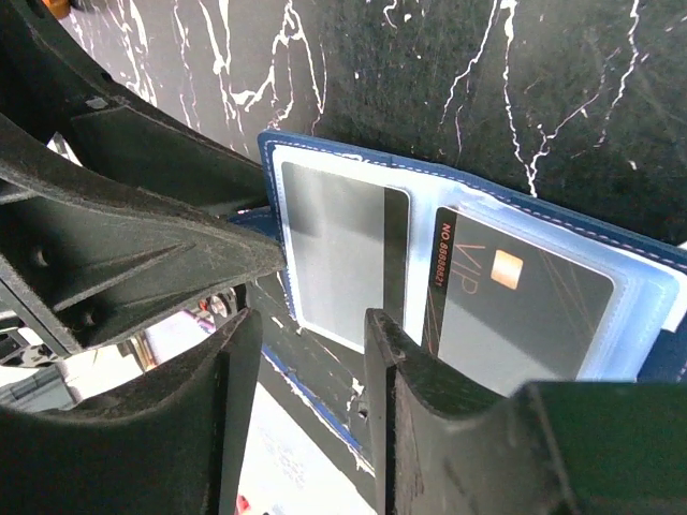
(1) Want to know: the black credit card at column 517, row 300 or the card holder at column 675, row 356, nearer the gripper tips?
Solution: The black credit card
